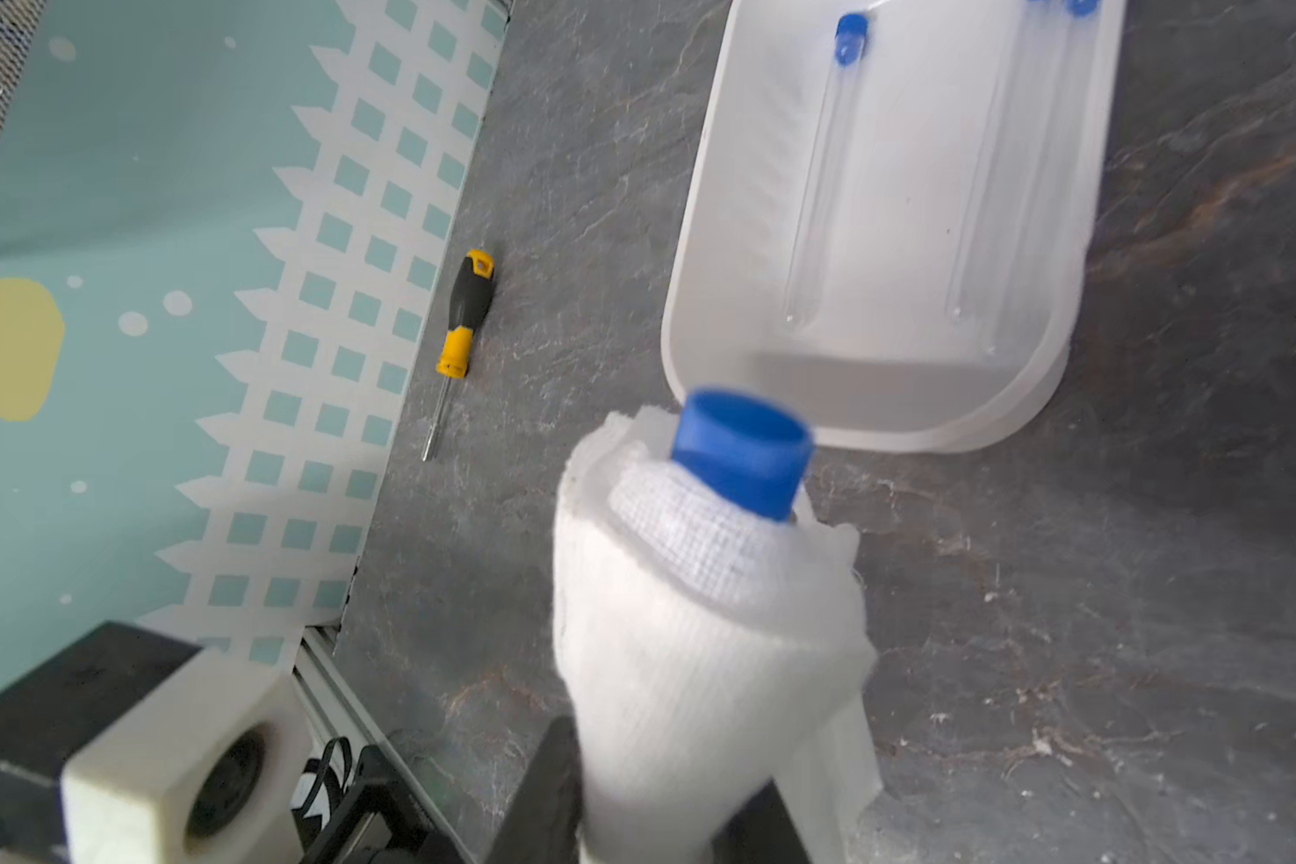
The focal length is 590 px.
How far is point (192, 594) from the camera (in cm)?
57.3
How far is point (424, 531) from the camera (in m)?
0.484
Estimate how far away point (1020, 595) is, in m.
0.200
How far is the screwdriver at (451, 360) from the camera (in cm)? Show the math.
Real size ≈ 17.2 cm
Edge pixels: (422, 460), (484, 252)
Size in pixels = √((484 - 422)² + (460 - 252)²) = 217 px
Depth = focal length · real size / size in pixels = 590 · 17.2 / 217 = 46.8 cm
